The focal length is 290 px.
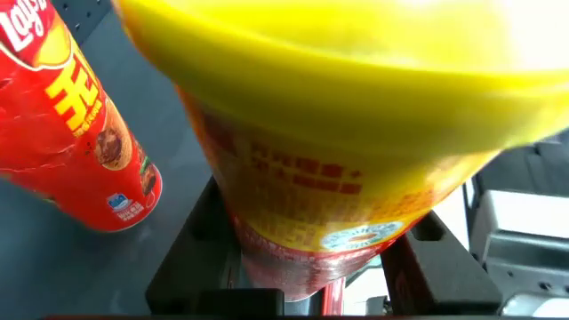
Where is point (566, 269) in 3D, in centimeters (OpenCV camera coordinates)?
(31.4, 11.8, 31.8)

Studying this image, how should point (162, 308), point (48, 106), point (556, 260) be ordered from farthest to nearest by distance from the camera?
point (556, 260), point (48, 106), point (162, 308)

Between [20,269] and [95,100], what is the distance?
154 millimetres

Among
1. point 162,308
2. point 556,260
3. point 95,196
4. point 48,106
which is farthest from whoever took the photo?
point 556,260

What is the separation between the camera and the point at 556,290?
12.14 inches

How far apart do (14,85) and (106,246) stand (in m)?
0.143

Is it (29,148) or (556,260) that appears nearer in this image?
(29,148)

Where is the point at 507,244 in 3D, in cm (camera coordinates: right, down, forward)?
(25.4, 9.2, 32.6)

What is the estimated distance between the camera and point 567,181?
365mm

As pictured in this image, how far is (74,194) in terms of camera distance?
6.52 inches

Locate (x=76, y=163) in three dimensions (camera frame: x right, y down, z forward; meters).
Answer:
(-0.108, 0.000, 0.150)

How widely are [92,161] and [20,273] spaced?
125 millimetres

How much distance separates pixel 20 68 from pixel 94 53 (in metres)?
0.270

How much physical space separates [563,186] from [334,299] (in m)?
0.358

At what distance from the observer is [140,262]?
0.209 metres

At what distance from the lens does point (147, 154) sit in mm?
259

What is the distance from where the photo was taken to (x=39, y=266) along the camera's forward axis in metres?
0.207

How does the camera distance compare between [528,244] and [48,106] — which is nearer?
[48,106]

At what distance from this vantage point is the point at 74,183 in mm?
158

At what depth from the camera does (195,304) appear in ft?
0.202

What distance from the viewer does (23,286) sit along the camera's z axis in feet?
0.656

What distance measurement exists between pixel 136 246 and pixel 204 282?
0.179 m

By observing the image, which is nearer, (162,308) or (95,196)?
(162,308)
